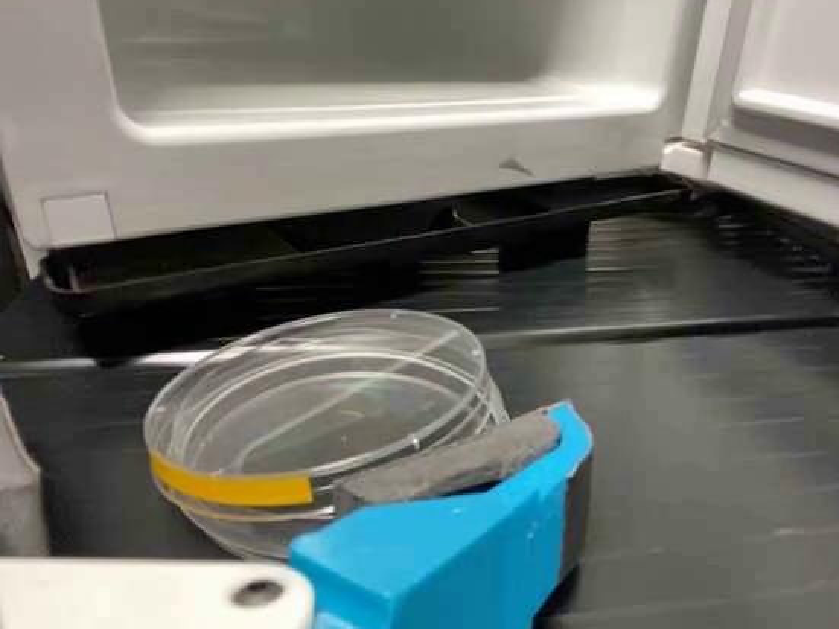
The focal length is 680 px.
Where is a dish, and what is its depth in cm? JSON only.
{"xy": [328, 410], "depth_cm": 21.6}
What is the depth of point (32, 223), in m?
0.219
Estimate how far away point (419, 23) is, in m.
0.558
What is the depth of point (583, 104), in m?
0.367
